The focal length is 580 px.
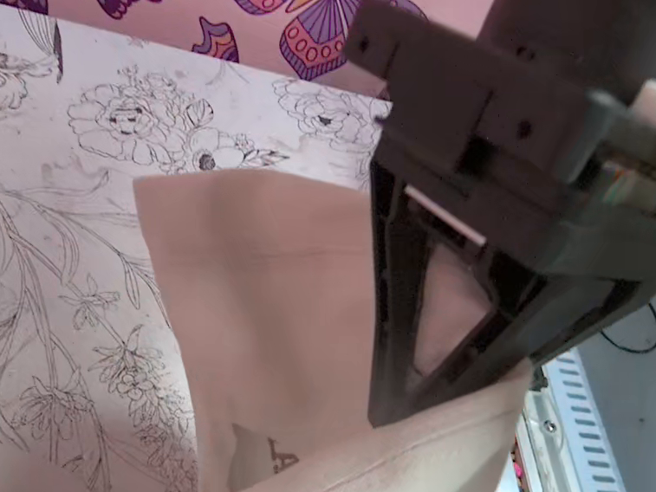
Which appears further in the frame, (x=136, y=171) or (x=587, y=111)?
(x=136, y=171)

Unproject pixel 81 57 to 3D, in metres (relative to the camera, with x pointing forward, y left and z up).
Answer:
(0.590, 0.241, 0.167)

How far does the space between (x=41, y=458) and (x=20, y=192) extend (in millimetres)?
214

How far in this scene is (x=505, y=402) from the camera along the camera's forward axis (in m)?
0.14

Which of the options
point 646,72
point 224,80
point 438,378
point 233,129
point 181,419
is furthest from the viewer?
point 224,80

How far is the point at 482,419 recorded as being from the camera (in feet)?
0.46

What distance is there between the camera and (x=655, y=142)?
0.367 feet

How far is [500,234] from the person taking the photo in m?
0.11

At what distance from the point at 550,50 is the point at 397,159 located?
39 millimetres

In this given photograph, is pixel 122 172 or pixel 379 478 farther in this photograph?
pixel 122 172

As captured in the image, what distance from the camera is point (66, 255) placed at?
16.66 inches

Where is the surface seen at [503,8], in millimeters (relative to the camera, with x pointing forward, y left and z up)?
(137, -38, 47)

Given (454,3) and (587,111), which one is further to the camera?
(454,3)

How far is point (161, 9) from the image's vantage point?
671mm

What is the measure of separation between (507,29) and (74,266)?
1.197 ft

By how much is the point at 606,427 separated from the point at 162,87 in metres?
0.49

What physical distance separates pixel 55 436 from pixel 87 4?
49.2cm

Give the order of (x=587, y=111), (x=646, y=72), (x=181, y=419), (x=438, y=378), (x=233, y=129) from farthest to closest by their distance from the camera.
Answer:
(x=233, y=129) > (x=181, y=419) > (x=438, y=378) > (x=646, y=72) > (x=587, y=111)

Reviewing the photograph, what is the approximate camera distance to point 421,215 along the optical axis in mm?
156

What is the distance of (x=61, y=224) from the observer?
1.450ft

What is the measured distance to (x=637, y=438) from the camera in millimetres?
451

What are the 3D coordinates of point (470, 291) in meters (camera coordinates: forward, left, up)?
(0.164, -0.039, -0.013)

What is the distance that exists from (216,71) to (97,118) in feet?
0.49
